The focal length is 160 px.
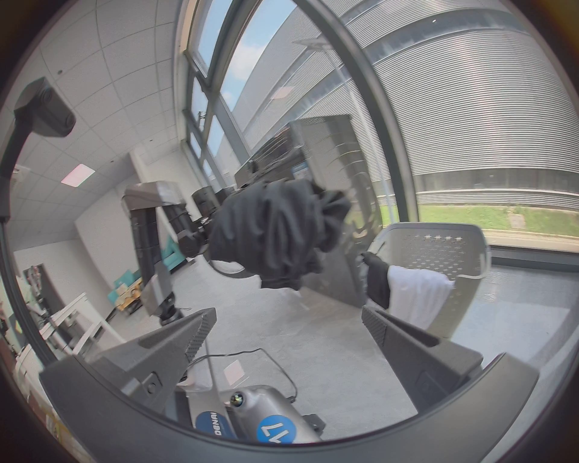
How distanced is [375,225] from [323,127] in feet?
1.51

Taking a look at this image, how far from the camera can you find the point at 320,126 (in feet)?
1.45

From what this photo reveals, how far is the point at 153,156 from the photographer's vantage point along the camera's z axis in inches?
124.20

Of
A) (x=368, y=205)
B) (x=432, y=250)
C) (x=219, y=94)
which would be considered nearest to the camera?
(x=432, y=250)

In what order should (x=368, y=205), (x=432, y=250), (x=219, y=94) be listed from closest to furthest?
(x=432, y=250)
(x=368, y=205)
(x=219, y=94)

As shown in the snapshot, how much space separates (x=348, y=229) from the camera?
0.55 metres

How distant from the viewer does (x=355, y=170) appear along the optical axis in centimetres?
54.3

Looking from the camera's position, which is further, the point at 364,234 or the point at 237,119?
the point at 237,119

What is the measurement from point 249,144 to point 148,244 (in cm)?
161.4

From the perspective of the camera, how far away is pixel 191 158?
3785mm

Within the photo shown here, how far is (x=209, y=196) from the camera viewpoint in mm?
313

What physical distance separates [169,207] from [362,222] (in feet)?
2.07

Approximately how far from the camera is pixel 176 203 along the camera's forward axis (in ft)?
0.97

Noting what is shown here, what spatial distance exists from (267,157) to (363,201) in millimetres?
406

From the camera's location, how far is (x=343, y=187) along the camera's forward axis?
0.52m

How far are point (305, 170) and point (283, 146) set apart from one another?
107 mm

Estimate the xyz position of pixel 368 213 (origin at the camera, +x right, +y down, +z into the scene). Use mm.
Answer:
(331, -68, 611)

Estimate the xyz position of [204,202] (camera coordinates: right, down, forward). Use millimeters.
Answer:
(-179, -59, 307)

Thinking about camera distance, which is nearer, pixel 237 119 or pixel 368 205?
pixel 368 205

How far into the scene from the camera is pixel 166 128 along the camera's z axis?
254.8 centimetres

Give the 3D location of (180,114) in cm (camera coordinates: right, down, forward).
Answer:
(-226.2, -241.8, 236.5)

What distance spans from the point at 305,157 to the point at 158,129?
3.97 metres

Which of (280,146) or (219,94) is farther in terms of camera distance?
(219,94)
